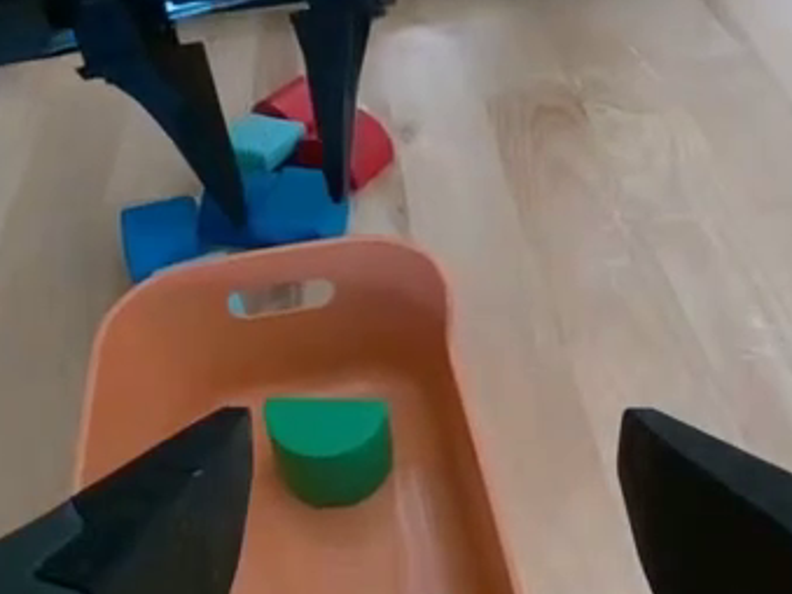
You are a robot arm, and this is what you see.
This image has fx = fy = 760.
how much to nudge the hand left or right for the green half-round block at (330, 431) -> left: 0.022 meters
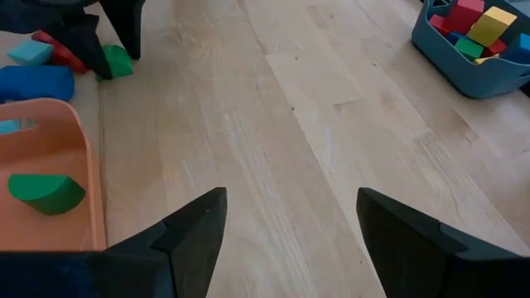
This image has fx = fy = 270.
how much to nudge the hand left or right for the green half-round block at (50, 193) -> left: 0.164 meters
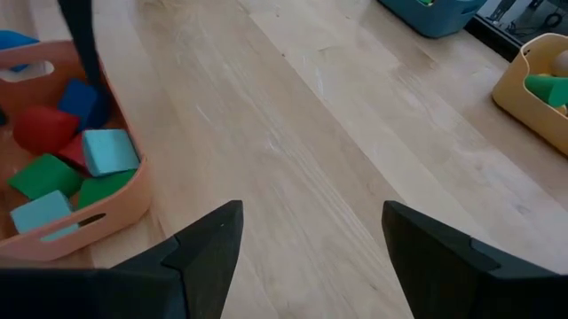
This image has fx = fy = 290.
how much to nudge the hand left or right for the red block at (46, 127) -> left: 0.189 meters
